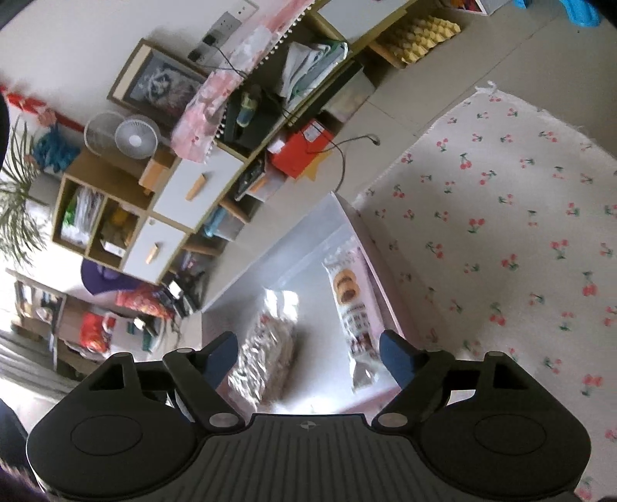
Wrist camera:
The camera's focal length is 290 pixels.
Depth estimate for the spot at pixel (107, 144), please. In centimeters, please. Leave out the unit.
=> 88.7
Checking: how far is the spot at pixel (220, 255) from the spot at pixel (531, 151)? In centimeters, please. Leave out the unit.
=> 125.3
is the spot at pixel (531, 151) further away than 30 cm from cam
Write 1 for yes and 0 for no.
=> 0
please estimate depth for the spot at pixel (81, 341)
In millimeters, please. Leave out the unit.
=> 1379
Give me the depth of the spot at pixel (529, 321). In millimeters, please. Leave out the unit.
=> 152
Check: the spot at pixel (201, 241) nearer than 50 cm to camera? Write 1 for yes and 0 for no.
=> 0
